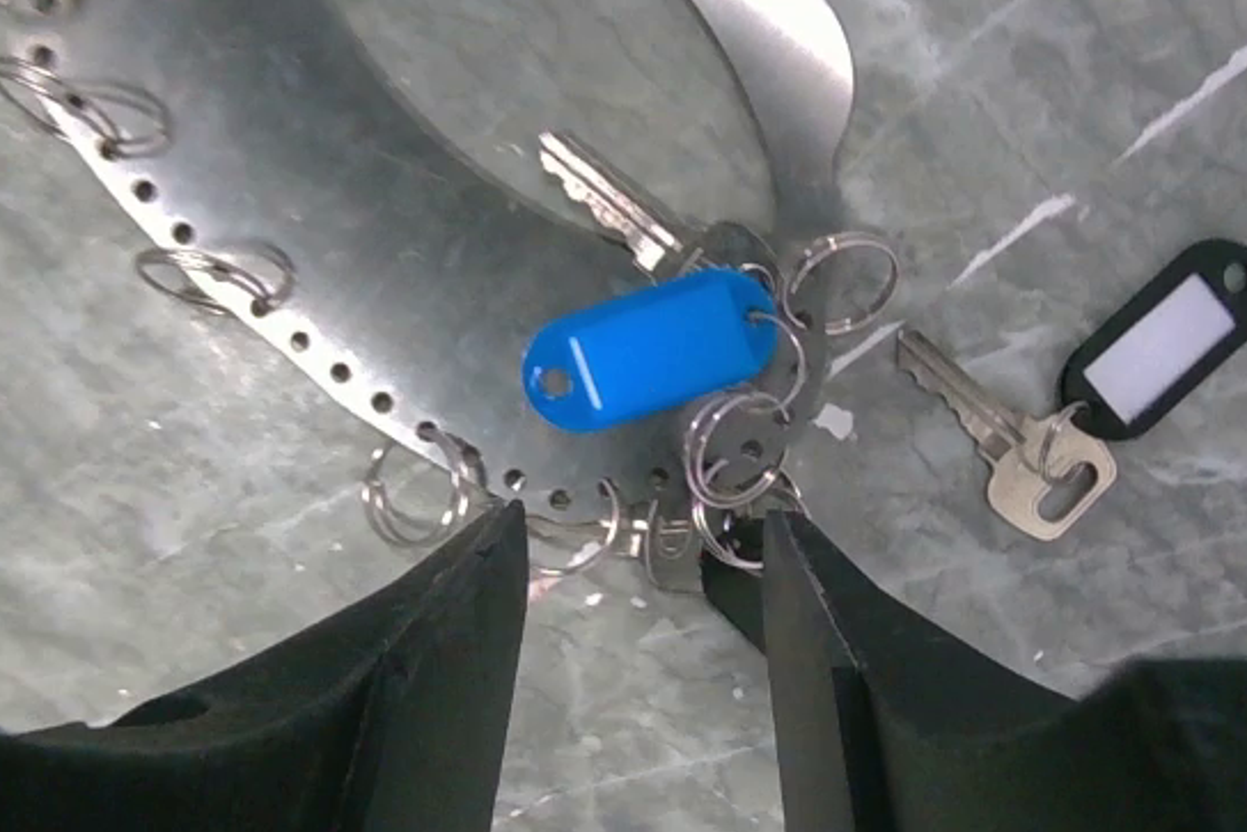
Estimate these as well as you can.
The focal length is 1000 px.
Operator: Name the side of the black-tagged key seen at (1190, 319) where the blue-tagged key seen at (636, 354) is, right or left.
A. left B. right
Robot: A
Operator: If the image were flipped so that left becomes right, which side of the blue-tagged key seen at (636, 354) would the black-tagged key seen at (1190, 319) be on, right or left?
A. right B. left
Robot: B
